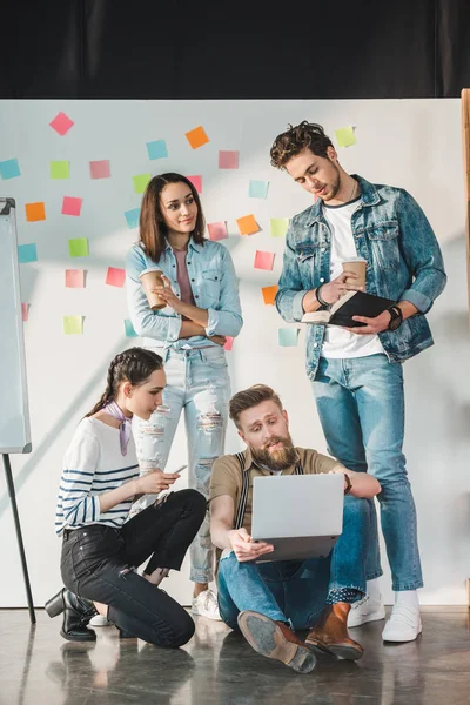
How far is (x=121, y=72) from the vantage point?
13.6 ft

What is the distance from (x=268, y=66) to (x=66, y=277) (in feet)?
3.86

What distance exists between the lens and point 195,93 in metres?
4.14

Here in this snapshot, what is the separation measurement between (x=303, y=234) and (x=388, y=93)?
0.84 metres

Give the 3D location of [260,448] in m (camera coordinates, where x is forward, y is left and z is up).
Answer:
(3.28, -0.08, -0.31)

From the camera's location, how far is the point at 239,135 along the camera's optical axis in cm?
404

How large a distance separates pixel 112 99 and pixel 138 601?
79.8 inches

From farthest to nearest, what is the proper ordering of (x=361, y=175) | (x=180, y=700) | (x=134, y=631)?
(x=361, y=175) → (x=134, y=631) → (x=180, y=700)

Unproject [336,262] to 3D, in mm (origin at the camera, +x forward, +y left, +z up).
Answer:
(3617, -358, 316)

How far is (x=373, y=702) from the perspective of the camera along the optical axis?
2643mm

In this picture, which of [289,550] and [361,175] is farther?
[361,175]

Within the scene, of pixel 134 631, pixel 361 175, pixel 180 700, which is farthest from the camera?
pixel 361 175

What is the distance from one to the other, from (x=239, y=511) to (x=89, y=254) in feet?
4.33

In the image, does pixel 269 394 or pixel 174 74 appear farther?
pixel 174 74

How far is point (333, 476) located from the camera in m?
2.98

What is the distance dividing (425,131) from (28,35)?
1.64 m

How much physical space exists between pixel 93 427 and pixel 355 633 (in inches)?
44.8

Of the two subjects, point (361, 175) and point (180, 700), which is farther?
point (361, 175)

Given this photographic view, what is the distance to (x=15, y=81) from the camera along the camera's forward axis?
4.16 m

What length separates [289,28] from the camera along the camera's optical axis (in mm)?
4156

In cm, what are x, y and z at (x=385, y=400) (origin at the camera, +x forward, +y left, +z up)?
(350, -51, -16)

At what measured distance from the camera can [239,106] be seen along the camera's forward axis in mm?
4043

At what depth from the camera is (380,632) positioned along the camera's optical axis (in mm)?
3504
